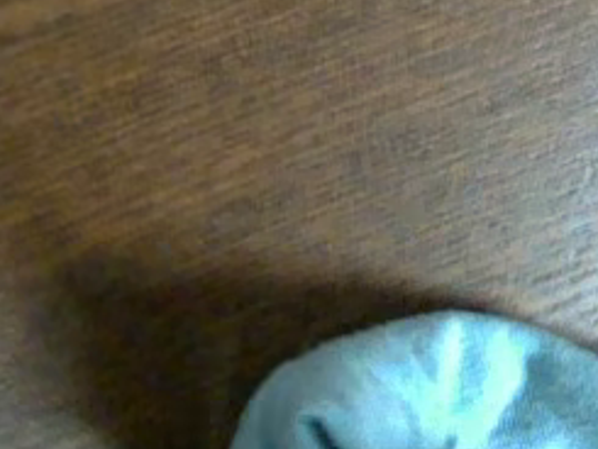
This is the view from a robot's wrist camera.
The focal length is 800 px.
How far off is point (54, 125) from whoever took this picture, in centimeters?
8.7 cm
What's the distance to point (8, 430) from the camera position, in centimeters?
9.3 cm
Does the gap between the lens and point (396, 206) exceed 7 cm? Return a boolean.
true
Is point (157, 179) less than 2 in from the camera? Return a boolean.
false
